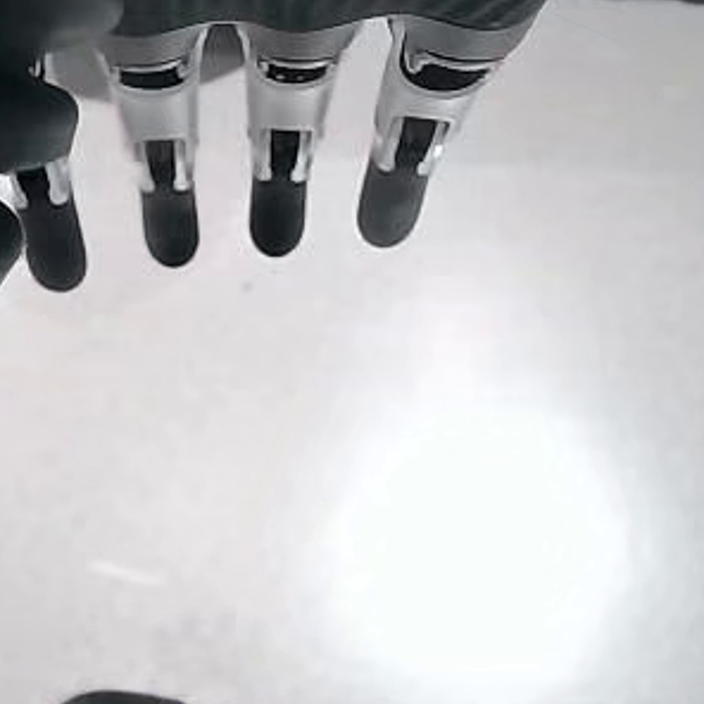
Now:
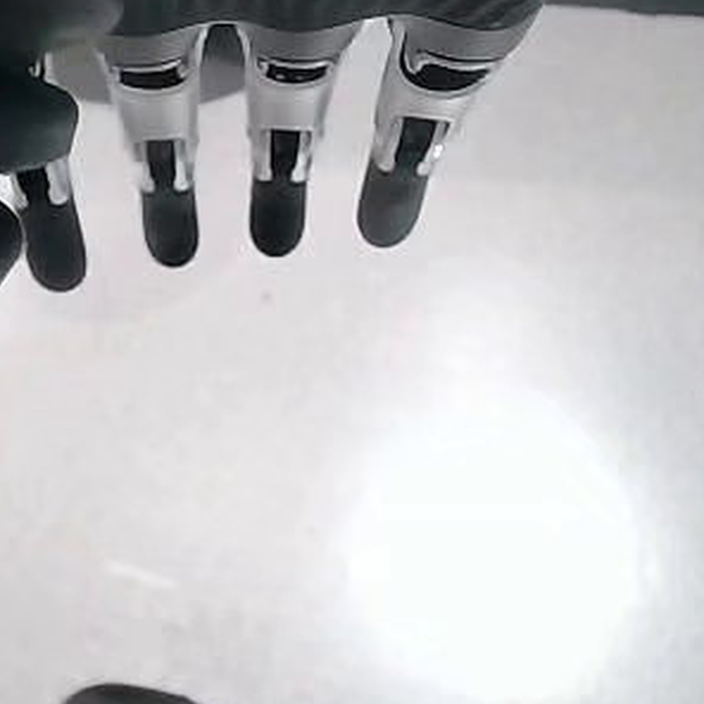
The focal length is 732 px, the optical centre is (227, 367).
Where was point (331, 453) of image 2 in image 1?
[320, 444]
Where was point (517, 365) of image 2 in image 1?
[502, 349]
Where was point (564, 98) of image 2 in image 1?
[538, 82]
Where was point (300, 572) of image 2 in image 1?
[293, 566]
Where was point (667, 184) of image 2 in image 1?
[642, 164]
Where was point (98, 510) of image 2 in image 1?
[83, 512]
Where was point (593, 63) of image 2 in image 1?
[564, 46]
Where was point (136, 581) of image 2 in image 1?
[125, 584]
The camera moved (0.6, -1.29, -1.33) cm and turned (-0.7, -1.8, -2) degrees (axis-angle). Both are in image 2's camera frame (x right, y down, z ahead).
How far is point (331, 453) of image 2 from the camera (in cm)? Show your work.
Match in image 1: (320, 444)
Lens distortion: small
Without the rotation = (320, 444) rotated by (0.7, 1.8, 2) degrees = (341, 439)
Shift in y = 439 − 453 = -14 px
Pixels from centre = 439 − 367 = 72 px
Depth = (focal length × move down − pixels from centre × move ahead) ÷ shift = (732 × (-1.29) − 72 × (-1.33)) ÷ (-14) = (-944.28 − (-95.76)) ÷ (-14) = -848.52 ÷ (-14) = 60.6 cm
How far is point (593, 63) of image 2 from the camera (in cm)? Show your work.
Match in image 1: (564, 46)
Lens distortion: small
Without the rotation = (564, 46) rotated by (0.7, 1.8, 2) degrees = (606, 43)
Shift in y = 43 − 63 = -20 px
Pixels from centre = 43 − 367 = -324 px
Depth = (focal length × move down − pixels from centre × move ahead) ÷ shift = (732 × (-1.29) − (-324) × (-1.33)) ÷ (-20) = (-944.28 − 430.92) ÷ (-20) = -1375.2 ÷ (-20) = 68.8 cm
